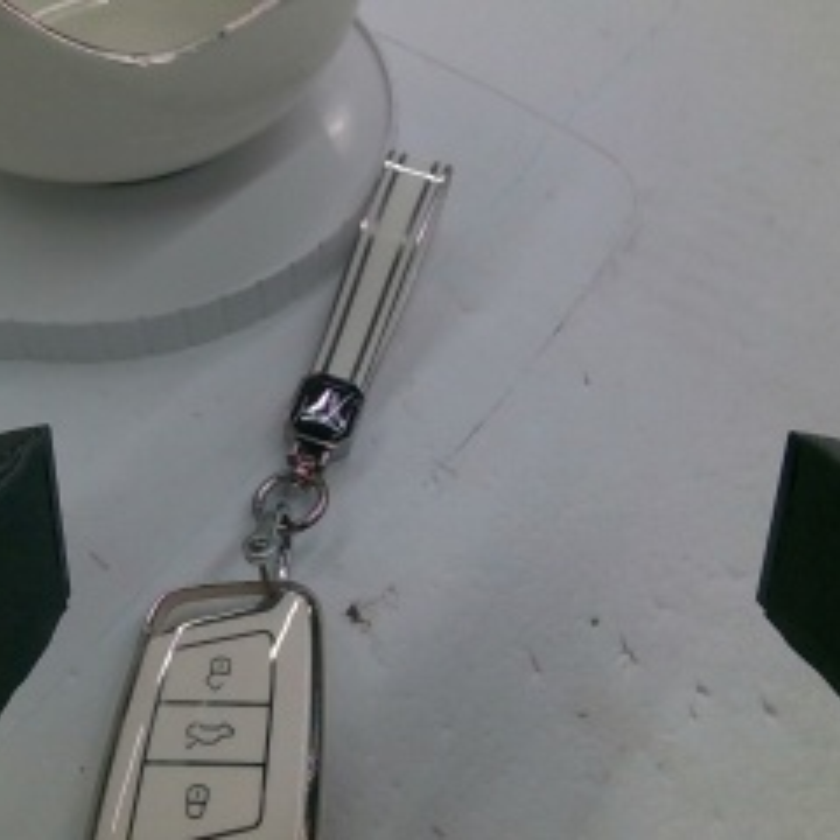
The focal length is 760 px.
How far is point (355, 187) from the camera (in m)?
0.21
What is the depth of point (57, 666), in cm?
15.3
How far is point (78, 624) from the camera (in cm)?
15.8
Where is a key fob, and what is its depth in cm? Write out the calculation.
Pixel: (215, 761)
Edge pixels: (124, 710), (320, 710)
Size in pixels = 320 - 124 = 196 px
Real size: about 3.5 cm
Depth = focal length * real size / size in pixels = 760 * 3.5 / 196 = 13.6 cm
